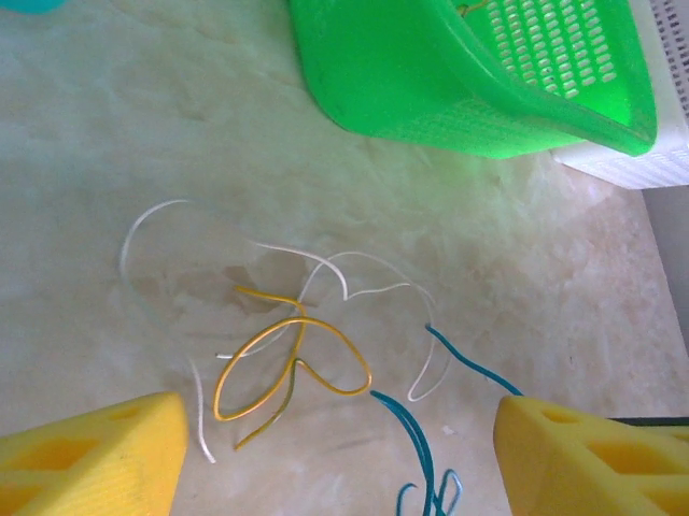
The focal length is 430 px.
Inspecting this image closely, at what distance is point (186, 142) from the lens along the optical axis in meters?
0.17

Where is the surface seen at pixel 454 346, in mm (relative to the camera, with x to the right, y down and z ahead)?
(68, 50, 246)

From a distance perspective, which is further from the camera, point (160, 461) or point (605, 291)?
point (605, 291)

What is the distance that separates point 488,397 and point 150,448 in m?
0.22

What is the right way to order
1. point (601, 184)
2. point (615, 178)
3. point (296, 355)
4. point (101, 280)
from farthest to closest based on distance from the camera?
point (601, 184), point (615, 178), point (296, 355), point (101, 280)

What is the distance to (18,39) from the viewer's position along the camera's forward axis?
142mm

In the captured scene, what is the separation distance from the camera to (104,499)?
0.210 ft

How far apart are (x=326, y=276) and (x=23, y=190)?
12.0 cm

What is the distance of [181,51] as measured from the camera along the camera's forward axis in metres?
0.18

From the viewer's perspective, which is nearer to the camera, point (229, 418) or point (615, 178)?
point (229, 418)

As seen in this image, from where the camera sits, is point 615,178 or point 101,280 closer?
point 101,280

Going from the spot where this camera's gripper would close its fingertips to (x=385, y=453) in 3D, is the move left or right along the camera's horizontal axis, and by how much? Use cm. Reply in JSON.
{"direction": "right", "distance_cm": 2.2}

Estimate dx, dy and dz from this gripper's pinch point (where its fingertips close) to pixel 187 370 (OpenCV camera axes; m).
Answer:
(-0.054, 0.005, 0.058)

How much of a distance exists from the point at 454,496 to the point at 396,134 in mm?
192

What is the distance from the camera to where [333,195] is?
215 mm

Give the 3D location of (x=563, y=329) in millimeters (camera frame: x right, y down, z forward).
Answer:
(181, 54, 336)

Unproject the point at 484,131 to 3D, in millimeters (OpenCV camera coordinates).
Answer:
(80, -71, 229)

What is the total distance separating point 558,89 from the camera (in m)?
0.32

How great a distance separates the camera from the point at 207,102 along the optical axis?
182mm

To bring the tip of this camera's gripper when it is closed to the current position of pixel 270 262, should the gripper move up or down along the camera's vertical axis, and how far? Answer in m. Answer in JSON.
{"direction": "up", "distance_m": 0.034}

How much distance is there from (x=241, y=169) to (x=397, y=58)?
79mm

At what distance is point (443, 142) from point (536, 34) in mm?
160

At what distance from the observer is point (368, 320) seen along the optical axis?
8.28 inches

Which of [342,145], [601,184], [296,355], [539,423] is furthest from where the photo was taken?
[601,184]

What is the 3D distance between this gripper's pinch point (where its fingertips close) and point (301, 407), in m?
0.09

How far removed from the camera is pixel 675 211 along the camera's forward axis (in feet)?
1.98

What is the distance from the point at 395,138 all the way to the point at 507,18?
0.20 metres
